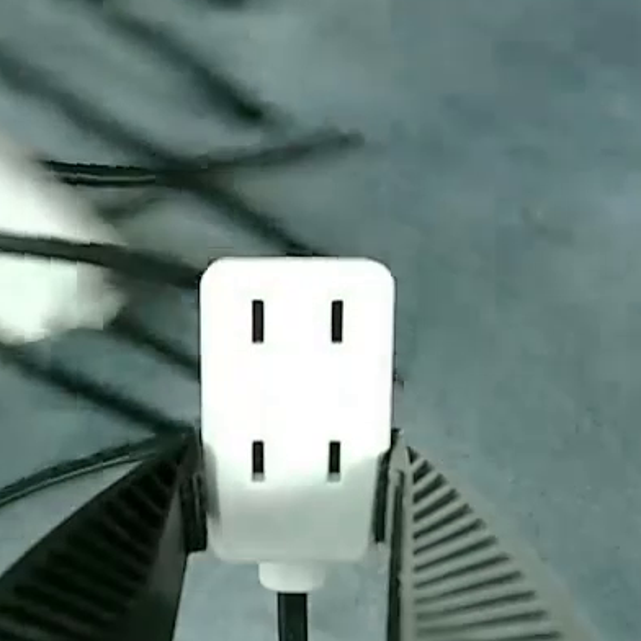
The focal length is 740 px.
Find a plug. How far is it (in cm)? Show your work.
Position in the image: (286, 461)
Endpoints: (201, 424), (389, 424)
Size in pixels = 389 − 201 = 188 px
True size ≈ 3.2 cm
Depth = focal length × true size ÷ size in pixels = 740 × 3.2 ÷ 188 = 12.6 cm
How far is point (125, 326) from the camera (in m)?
0.197
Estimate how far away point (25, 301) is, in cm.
16.9
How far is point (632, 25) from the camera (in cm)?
16.1
